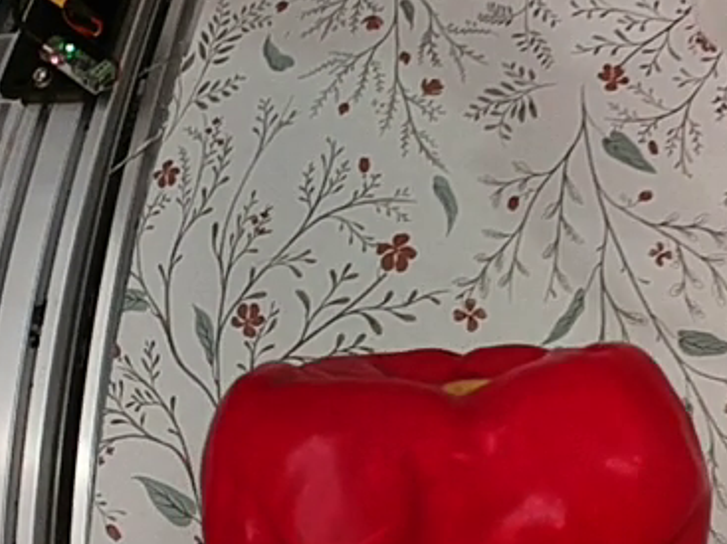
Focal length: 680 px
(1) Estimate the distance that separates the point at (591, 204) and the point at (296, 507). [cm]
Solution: Around 29.4 cm.
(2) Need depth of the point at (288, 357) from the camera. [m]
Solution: Close to 0.310 m.
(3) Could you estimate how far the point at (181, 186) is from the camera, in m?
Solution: The point at (181, 186) sits about 0.343 m away.
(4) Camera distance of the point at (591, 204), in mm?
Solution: About 328 mm.
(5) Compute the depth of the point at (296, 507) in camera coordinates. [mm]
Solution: 67 mm.
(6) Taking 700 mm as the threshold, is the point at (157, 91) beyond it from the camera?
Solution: No.
